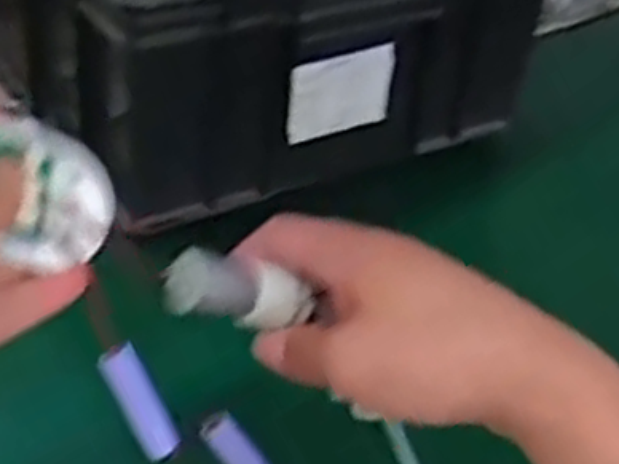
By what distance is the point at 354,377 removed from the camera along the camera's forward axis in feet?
1.34

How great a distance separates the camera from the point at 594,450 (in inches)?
14.78

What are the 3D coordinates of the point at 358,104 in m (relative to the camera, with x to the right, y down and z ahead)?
(0.035, -0.091, 0.790)

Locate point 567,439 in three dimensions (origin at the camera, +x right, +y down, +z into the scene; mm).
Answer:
(88, 71, 379)

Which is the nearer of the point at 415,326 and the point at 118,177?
the point at 415,326

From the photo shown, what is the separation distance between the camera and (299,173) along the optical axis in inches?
31.26

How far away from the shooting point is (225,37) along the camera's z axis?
672 millimetres

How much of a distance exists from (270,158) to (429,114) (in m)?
0.14

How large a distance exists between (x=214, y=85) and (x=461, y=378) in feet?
1.18

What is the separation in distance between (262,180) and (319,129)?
5.4 cm

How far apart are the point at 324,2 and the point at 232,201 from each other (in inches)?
6.14

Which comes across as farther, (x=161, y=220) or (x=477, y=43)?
(x=477, y=43)

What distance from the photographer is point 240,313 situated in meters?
0.46

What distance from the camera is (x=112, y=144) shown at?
0.71m

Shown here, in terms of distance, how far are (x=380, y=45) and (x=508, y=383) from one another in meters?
0.42

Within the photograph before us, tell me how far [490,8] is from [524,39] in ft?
0.14

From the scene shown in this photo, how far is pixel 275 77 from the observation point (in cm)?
72.2

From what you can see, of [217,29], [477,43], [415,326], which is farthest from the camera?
[477,43]

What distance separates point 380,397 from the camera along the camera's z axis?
408mm

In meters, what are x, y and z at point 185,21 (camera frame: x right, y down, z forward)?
(-0.073, -0.124, 0.646)

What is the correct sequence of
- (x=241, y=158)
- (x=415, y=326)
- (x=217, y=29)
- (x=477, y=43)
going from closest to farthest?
1. (x=415, y=326)
2. (x=217, y=29)
3. (x=241, y=158)
4. (x=477, y=43)

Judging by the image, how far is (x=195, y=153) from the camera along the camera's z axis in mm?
737
